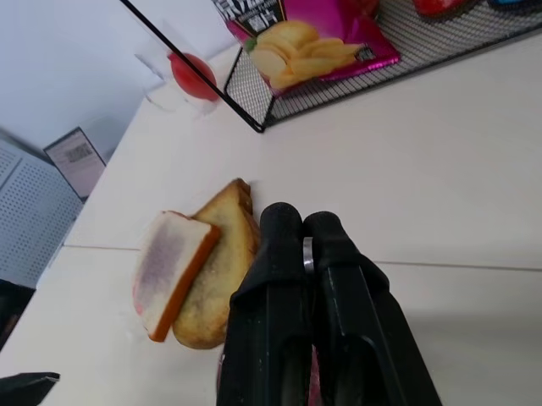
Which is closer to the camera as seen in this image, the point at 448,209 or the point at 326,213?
the point at 326,213

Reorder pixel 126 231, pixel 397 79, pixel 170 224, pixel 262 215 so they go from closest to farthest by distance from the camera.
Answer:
1. pixel 262 215
2. pixel 397 79
3. pixel 170 224
4. pixel 126 231

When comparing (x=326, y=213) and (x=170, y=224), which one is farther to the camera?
(x=170, y=224)

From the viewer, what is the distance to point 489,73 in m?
0.237

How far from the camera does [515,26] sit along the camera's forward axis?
23.8cm

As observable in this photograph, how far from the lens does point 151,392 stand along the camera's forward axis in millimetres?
288

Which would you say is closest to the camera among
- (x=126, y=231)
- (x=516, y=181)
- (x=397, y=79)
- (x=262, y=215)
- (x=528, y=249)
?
(x=262, y=215)

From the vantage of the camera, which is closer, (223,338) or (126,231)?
(223,338)

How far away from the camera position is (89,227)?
0.613 m

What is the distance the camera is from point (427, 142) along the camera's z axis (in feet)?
0.790

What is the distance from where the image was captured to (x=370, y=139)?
277mm

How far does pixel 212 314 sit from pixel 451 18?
1.050 ft

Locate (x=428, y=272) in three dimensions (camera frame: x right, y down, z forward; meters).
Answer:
(0.094, 0.041, 0.194)

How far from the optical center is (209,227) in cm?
29.8

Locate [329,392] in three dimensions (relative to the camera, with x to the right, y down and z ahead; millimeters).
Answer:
(12, 36, 63)

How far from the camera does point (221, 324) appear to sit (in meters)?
0.253

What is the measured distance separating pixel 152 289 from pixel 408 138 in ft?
0.853

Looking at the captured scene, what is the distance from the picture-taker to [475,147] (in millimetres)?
216

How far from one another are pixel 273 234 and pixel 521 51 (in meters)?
0.255

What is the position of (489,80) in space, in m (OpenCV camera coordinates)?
(0.158, -0.087, 0.234)

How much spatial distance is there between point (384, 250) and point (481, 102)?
12.4cm

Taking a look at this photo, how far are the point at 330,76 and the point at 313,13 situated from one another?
7.1cm

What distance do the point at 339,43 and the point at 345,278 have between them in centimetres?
26.6
